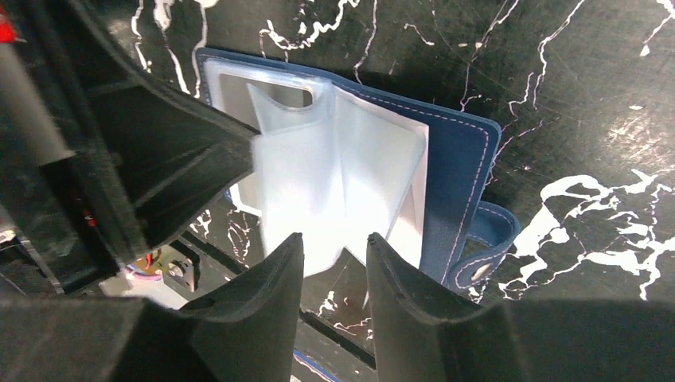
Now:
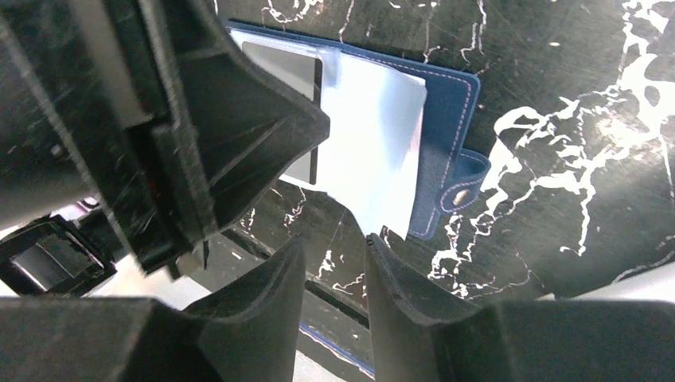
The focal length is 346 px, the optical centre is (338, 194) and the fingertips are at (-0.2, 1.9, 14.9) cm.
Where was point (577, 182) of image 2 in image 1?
[638, 263]
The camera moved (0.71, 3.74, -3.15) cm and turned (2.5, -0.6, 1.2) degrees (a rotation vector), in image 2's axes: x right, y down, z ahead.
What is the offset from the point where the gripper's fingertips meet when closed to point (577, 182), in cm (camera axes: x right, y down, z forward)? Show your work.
Same point in image 1: (638, 263)
Lens distortion: small
Corrected for the turn = (638, 263) rotated by (-2.5, 0.6, -1.2) degrees = (649, 273)
Parallax in y = 273 − 182 = 91 px
Pixels from centre = 273 − 194 = 79 px
Depth = (focal length × move down − pixels from centre × move ahead) ÷ parallax = (346 × 3.74 − 79 × (-3.15)) ÷ 91 = (1294.04 − (-248.85)) ÷ 91 = 1542.89 ÷ 91 = 17.0 cm
Right of the camera = (x − centre x) × depth ÷ focal length = (577 − 338) × 17.0 ÷ 346 = 11.7 cm
Down from the camera = (y − centre y) × depth ÷ focal length = (182 − 194) × 17.0 ÷ 346 = -0.6 cm
From the fingertips = (right, down, depth) − fingertips = (11.7, -0.6, 17.0) − (-0.2, 1.9, 14.9) = (11.9, -2.5, 2.1) cm
Is that point where the fingertips would close? no
